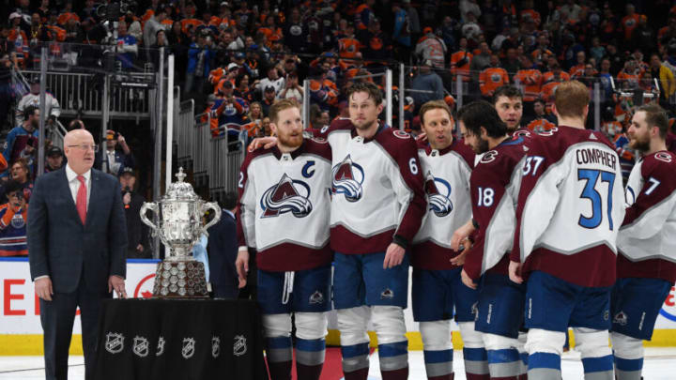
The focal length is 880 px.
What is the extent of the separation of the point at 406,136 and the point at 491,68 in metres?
5.86

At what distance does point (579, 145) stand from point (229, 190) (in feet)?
21.6

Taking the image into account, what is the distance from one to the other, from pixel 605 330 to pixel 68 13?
34.9 feet

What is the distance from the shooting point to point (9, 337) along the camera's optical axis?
8031 millimetres

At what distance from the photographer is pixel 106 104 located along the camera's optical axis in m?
8.81

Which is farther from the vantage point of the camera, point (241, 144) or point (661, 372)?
point (241, 144)

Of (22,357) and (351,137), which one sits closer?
(351,137)

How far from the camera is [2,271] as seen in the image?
7969 mm

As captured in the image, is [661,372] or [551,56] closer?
[661,372]

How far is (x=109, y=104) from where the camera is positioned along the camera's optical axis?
29.0ft

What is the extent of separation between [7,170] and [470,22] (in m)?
10.4

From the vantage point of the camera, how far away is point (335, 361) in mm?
7641

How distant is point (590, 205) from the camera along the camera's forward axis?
4129mm

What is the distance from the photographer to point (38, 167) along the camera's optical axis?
27.5ft

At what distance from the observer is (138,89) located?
28.9 ft

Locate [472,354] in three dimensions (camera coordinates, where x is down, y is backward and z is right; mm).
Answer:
(890, -4793, 730)

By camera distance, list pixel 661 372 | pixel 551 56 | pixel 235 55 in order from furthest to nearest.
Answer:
pixel 551 56 > pixel 235 55 > pixel 661 372

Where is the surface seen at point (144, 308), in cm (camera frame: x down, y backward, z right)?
(60, -448, -98)

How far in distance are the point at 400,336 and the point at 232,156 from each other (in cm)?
587

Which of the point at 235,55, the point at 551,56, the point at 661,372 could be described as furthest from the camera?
the point at 551,56

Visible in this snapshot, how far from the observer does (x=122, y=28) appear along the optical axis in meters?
12.2

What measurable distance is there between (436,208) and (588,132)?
110 centimetres

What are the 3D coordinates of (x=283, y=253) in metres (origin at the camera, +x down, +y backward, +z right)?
(0.36, -5.00, -0.31)
